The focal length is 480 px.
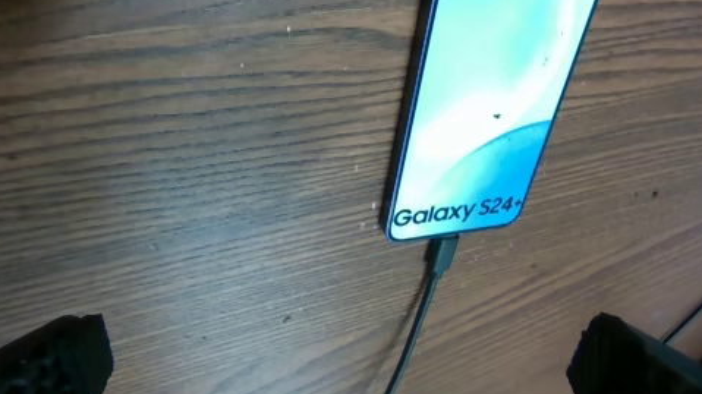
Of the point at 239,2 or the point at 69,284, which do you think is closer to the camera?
the point at 239,2

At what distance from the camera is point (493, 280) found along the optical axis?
279 millimetres

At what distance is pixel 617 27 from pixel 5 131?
0.242 meters

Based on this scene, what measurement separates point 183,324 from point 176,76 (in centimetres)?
11.0

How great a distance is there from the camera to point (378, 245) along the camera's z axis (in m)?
0.226

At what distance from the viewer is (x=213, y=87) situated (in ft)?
0.505

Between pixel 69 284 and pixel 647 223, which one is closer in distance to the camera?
pixel 69 284

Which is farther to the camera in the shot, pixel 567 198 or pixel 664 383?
pixel 567 198

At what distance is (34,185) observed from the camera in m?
0.147

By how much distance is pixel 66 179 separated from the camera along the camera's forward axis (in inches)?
5.91

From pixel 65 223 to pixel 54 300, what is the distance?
35 millimetres

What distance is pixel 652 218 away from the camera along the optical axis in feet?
1.033

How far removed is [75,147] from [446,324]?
0.715 feet

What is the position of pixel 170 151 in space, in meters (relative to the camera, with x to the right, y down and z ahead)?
(-0.062, -0.016, 0.160)

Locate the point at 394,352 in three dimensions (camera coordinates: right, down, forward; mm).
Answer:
(25, 89, 278)

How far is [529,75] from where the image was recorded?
0.641 ft

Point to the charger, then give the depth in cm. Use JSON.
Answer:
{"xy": [422, 305], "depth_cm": 25.4}

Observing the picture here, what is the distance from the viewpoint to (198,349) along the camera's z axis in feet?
0.706
